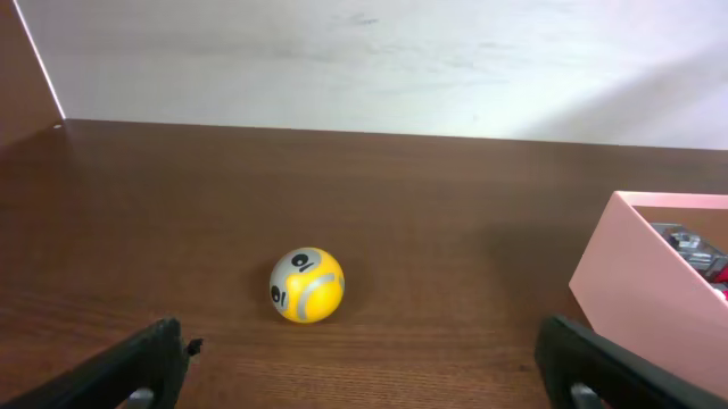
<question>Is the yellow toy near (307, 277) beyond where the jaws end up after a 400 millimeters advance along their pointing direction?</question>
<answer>Nope</answer>
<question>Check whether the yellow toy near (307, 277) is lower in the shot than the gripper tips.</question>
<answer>Nope</answer>
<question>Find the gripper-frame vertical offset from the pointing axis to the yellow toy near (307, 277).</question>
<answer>Down: 93 millimeters</answer>
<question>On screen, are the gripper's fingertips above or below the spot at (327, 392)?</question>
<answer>Above</answer>
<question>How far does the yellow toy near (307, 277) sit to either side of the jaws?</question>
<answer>Left: 42 millimeters</answer>
